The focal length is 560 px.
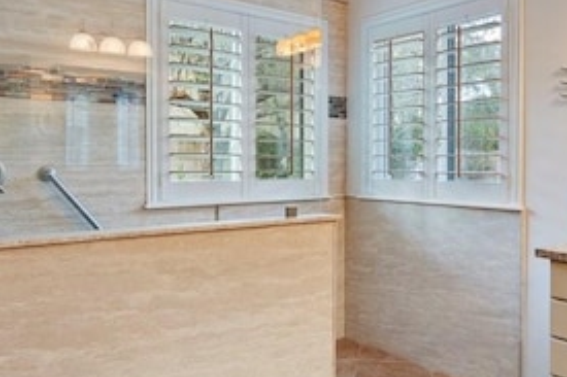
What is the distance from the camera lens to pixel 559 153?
2.52m

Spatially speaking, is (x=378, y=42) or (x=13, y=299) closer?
(x=13, y=299)

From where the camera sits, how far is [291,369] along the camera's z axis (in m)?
2.37

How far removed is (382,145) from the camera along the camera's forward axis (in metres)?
3.51

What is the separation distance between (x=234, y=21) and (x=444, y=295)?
195 cm

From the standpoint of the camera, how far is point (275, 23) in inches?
123

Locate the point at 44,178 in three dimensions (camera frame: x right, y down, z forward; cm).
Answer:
(-105, -6, 272)

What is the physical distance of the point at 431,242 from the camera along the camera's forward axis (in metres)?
3.20

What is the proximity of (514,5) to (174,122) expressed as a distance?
1.85 m

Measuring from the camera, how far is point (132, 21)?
9.61ft

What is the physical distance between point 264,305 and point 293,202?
1160 mm

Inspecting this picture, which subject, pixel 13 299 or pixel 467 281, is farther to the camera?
pixel 467 281

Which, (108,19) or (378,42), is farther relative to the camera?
(378,42)

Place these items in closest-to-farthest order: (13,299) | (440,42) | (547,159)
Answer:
(13,299), (547,159), (440,42)

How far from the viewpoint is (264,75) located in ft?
10.5

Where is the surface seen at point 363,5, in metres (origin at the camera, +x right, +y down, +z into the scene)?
(0.55, -1.23, 3.61)

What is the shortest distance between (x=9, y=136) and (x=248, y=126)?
114 cm

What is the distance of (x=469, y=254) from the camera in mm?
2984

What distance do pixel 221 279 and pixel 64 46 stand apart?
1436 millimetres

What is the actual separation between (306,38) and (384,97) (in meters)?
0.64

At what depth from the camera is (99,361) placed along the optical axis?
6.37 ft

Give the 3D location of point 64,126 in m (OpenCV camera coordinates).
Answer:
(-1.00, -0.30, 2.79)

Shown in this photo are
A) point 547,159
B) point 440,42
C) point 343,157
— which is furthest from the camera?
point 343,157
